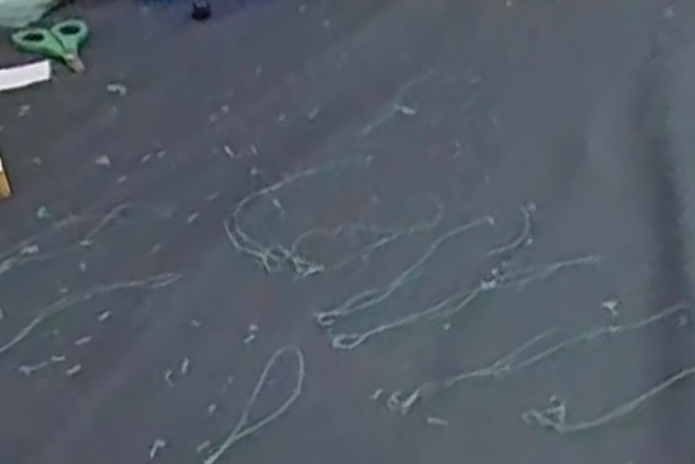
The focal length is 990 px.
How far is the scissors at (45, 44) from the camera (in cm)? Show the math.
Edges: (11, 36), (84, 65)
Real size across the line of sight ≈ 6.4 cm
Size in the image = √((84 - 11)² + (65 - 36)²) = 79 px
Depth = focal length · real size / size in the image = 990 · 6.4 / 79 = 80.2 cm
